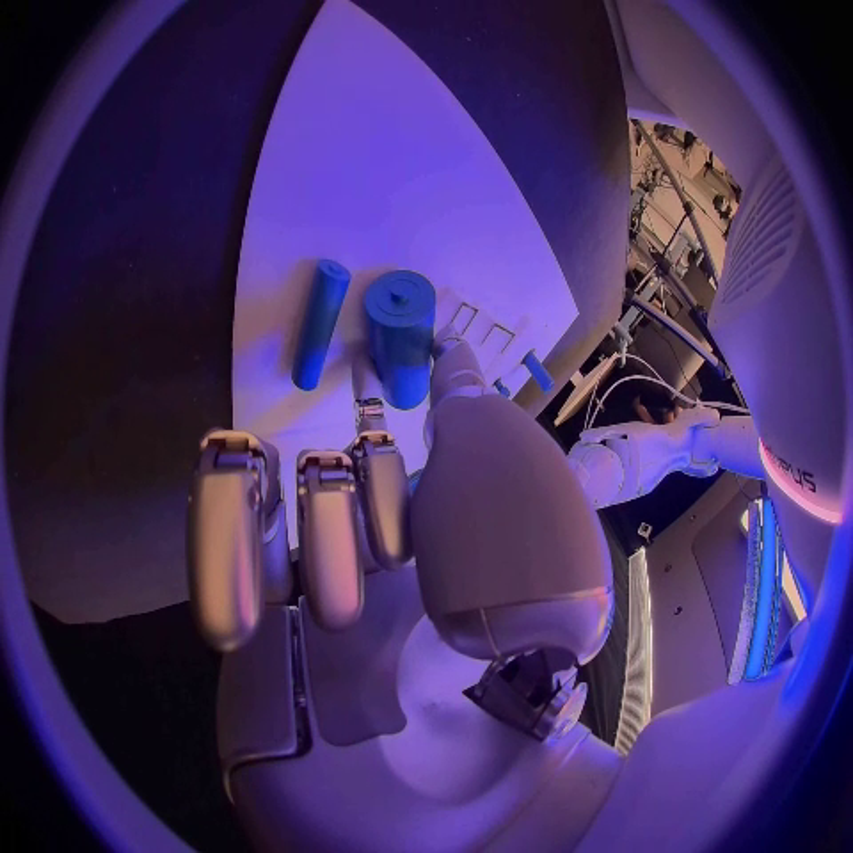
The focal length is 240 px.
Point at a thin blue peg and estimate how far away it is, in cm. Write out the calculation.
Pixel: (320, 320)
Edge pixels: (304, 388), (335, 262)
Span in the image = sqrt((335 - 304)^2 + (388 - 262)^2) = 130 px
Actual span: about 4.9 cm
Distance = focal length * actual span / span in the image = 240 * 4.9 / 130 = 9.0 cm
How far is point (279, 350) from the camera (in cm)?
10.2
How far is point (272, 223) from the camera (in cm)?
6.5
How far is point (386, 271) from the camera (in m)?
0.108
